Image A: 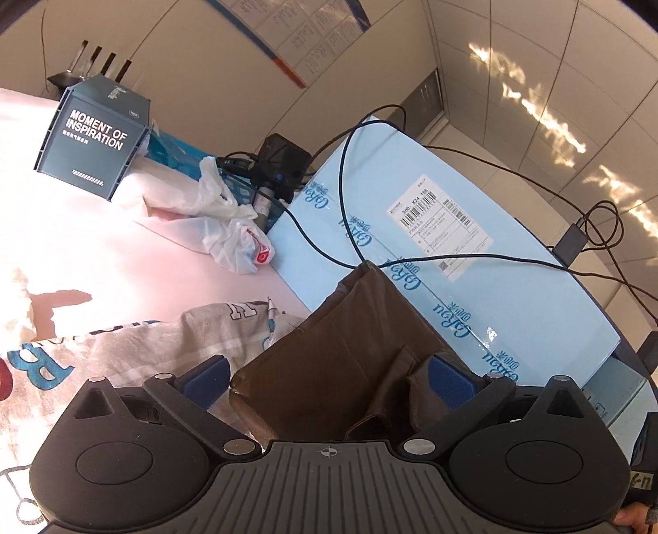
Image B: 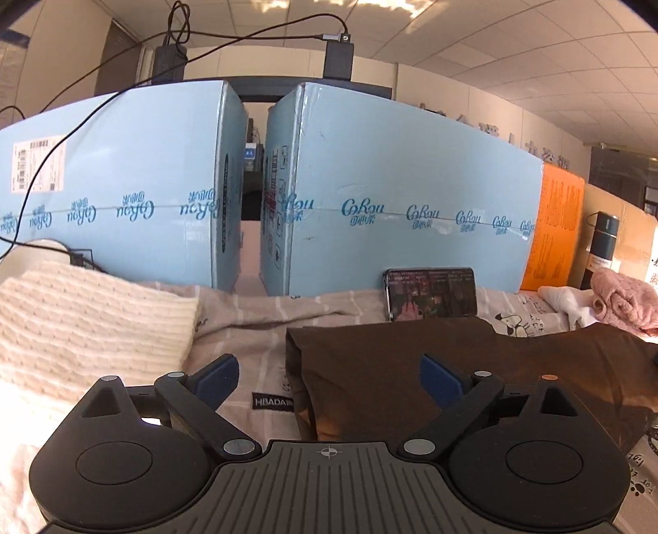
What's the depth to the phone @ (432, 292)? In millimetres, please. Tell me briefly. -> The phone @ (432, 292) lies at roughly 400 millimetres from the camera.
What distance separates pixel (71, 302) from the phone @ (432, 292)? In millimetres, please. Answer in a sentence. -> The 3D distance between pixel (71, 302) and the phone @ (432, 292) comes to 426 millimetres.
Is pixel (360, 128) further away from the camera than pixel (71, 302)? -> Yes.
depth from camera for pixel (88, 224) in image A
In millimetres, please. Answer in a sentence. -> Looking through the camera, pixel (88, 224) in image A is about 215 millimetres away.
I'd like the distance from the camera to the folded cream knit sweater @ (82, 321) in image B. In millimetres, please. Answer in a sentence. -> In camera coordinates, the folded cream knit sweater @ (82, 321) in image B has a depth of 207 millimetres.
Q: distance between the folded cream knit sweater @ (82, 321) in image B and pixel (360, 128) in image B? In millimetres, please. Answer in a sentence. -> The folded cream knit sweater @ (82, 321) in image B and pixel (360, 128) in image B are 341 millimetres apart.
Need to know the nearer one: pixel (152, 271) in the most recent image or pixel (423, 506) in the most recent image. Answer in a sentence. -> Of pixel (152, 271) in the most recent image and pixel (423, 506) in the most recent image, nearest the camera position is pixel (423, 506) in the most recent image.
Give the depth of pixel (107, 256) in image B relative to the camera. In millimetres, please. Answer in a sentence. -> In camera coordinates, pixel (107, 256) in image B has a depth of 303 millimetres.
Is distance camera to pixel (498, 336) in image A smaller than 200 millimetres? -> No.
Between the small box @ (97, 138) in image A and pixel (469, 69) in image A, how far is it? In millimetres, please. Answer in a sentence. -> A string stretched from pixel (469, 69) in image A to the small box @ (97, 138) in image A would measure 3224 millimetres.
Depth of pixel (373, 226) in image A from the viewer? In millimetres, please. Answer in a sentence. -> From the lens, pixel (373, 226) in image A is about 402 millimetres away.
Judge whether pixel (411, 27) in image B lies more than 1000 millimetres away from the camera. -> Yes.
